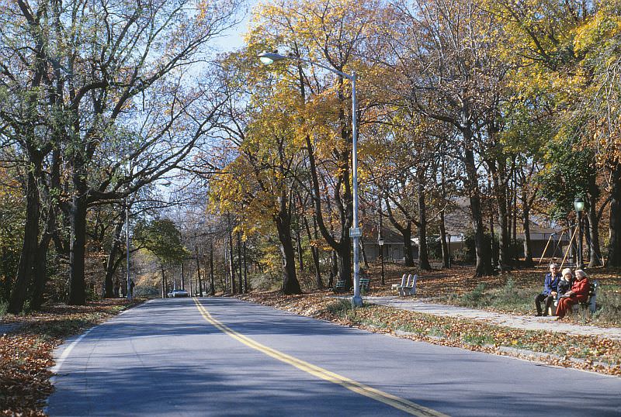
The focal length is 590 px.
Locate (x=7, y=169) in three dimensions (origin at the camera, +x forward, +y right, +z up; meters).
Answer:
(25.47, -13.04, 1.69)

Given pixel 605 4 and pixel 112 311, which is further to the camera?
pixel 112 311

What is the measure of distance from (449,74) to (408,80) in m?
2.06

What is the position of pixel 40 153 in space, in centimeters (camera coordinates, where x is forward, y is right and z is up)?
(2083, -949, 193)

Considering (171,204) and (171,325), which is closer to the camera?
(171,325)

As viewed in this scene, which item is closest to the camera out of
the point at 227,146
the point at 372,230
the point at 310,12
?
the point at 310,12

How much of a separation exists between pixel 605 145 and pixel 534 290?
8258 mm

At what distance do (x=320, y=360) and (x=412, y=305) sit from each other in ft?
38.8

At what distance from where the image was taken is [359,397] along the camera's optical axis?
23.3ft

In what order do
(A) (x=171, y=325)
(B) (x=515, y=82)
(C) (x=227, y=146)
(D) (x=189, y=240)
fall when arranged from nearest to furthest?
(A) (x=171, y=325) → (B) (x=515, y=82) → (C) (x=227, y=146) → (D) (x=189, y=240)

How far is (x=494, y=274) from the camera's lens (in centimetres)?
2884

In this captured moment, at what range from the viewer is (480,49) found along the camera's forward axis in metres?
23.7

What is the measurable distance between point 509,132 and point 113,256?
130ft

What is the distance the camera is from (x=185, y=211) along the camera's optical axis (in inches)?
2243

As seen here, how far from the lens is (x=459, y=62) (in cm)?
2492

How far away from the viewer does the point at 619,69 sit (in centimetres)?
1188

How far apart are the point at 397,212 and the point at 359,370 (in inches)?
1705

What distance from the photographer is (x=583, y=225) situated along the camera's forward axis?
33.6 metres

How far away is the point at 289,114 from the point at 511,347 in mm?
18306

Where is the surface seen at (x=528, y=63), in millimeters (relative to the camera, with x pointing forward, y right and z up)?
(23828, 8767, 5860)

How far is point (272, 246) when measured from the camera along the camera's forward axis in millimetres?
52469

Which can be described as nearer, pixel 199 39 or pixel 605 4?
pixel 605 4

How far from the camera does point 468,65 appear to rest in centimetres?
2619
